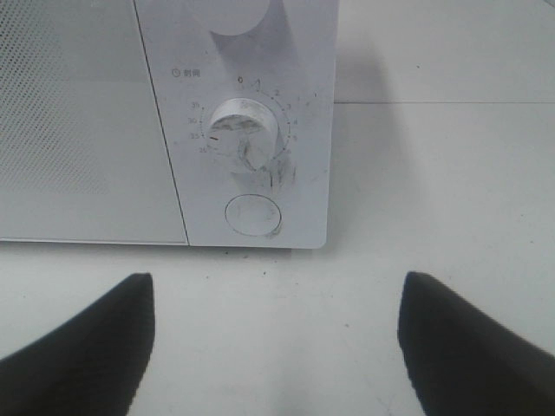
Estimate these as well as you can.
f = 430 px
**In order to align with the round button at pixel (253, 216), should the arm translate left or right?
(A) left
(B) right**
A

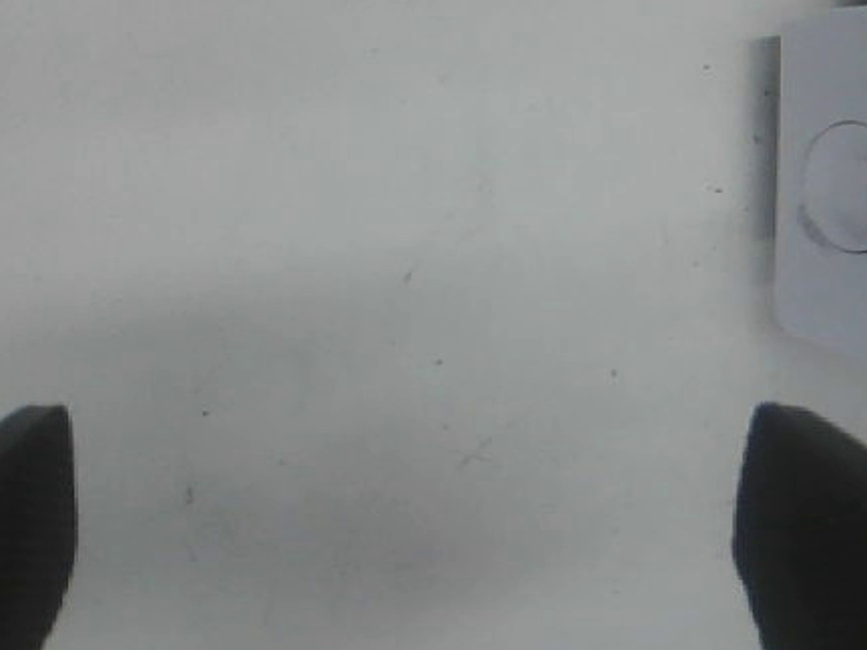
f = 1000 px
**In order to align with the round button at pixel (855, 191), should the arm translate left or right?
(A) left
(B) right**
B

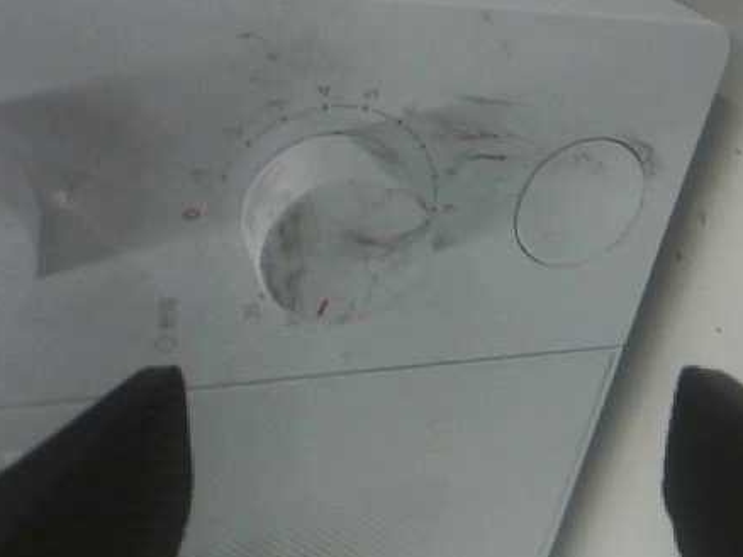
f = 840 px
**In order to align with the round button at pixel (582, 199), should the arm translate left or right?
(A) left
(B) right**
B

